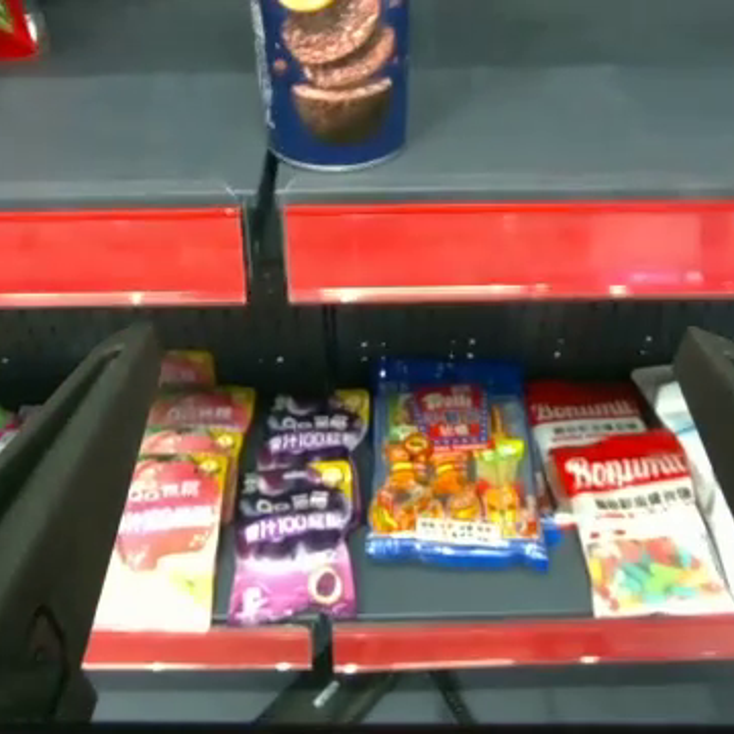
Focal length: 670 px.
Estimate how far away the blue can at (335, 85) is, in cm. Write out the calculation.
Real span ~ 6.1 cm
Edges: (261, 85), (406, 85)
Span in pixels = 406 - 261 = 145 px
Distance = focal length * real span / span in pixels = 670 * 6.1 / 145 = 28.2 cm
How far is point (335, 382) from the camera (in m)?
0.76
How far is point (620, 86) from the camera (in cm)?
35.5
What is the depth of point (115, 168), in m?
0.30
